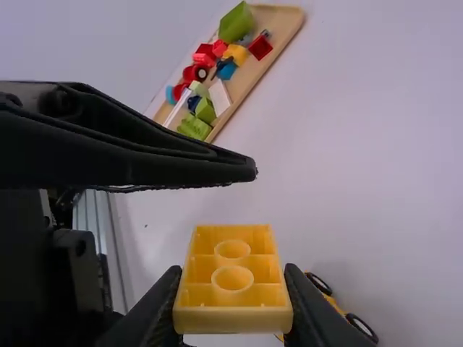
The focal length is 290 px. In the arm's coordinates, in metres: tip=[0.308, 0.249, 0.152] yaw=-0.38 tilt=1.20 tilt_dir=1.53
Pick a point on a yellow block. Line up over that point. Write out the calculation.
Yellow block: at (231, 319)
Where the gripper would land: (234, 280)
Error right in the picture ≈ 0.009 m
Error up in the picture ≈ -0.014 m
Picture right, in the arm's axes = (cos(yaw), sin(yaw)) = (cos(-0.38), sin(-0.38)) = (0.929, -0.371)
Picture up, in the arm's axes = (-sin(yaw), cos(yaw)) = (0.371, 0.929)
Move = error right × picture right + error up × picture up = 0.009 × (0.929, -0.371) + (-0.014) × (0.371, 0.929) = (0.003, -0.016) m
Goal = tip + move = (0.308, 0.249) + (0.003, -0.016) = (0.311, 0.233) m
Distance to move = √(0.003² + (-0.016)²) = 0.016 m
Lined up before moving (within 0.02 m)? 0.016 < 0.02, so yes
